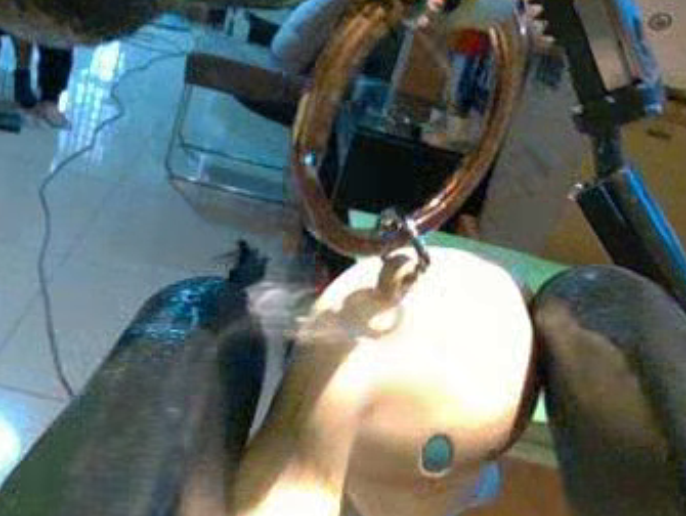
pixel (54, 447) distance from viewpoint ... 6.9 cm
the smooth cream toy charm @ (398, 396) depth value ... 9.1 cm
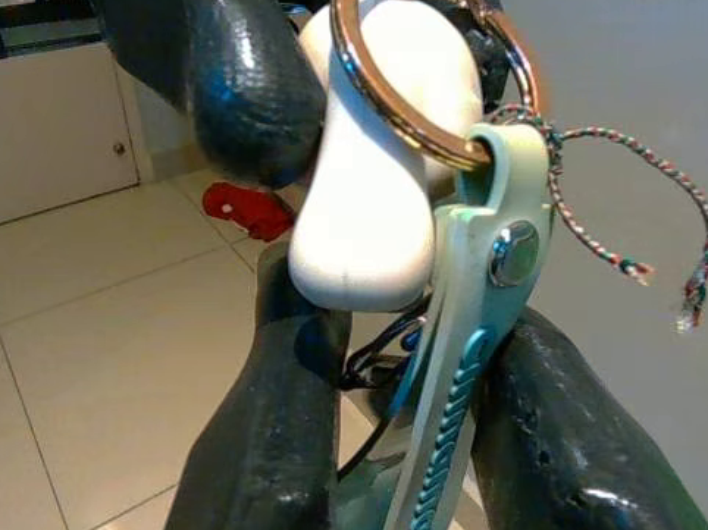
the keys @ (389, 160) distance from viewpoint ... 6.7 cm
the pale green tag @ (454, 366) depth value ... 7.3 cm
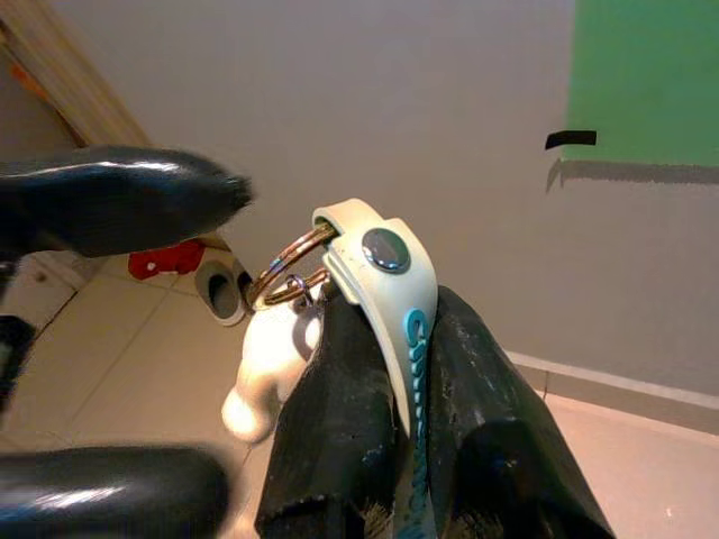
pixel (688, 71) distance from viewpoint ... 35.5 cm
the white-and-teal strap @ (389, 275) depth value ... 7.4 cm
